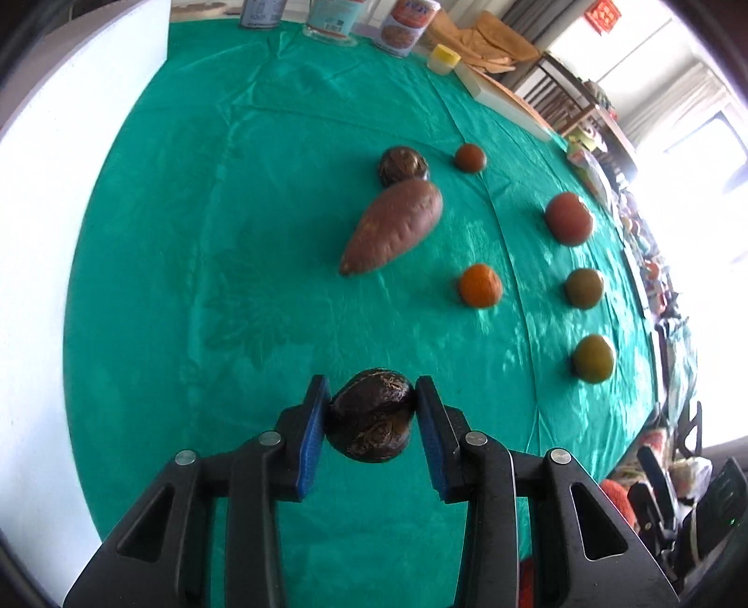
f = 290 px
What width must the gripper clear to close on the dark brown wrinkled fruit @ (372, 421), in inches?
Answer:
roughly 1.3 in
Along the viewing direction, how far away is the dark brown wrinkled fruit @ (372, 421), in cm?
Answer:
Approximately 10.0 cm.
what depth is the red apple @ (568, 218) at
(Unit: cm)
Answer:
Roughly 25.6 cm from the viewpoint.
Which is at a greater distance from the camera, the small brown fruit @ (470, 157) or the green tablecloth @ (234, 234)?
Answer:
I think the small brown fruit.
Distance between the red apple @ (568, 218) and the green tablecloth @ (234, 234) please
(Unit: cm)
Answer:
I get 32.5 cm.
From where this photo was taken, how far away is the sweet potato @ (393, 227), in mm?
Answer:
Approximately 149 mm.
